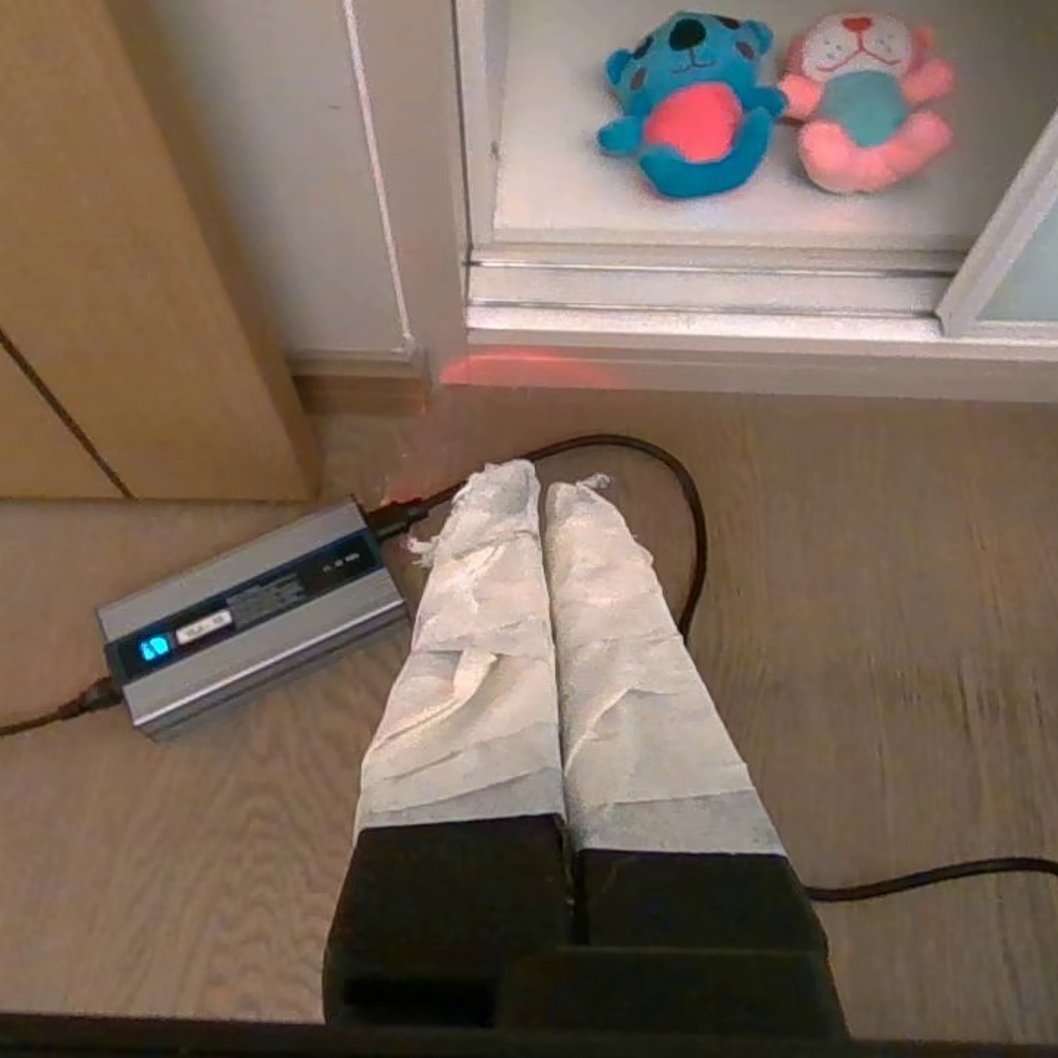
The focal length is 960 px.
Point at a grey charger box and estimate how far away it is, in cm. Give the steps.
Pixel: (246, 616)
Endpoints: (112, 678), (381, 557)
Size in pixels = sqrt((381 - 112)^2 + (678 - 557)^2) = 295 px
Real size: about 22.7 cm
Distance from the camera = focal length * real size / size in pixels = 960 * 22.7 / 295 = 73.9 cm
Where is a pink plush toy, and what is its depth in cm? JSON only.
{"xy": [864, 102], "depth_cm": 78.9}
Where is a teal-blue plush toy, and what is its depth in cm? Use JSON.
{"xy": [689, 102], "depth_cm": 79.5}
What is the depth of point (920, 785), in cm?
70.6
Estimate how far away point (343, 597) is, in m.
0.750
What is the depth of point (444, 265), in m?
0.735
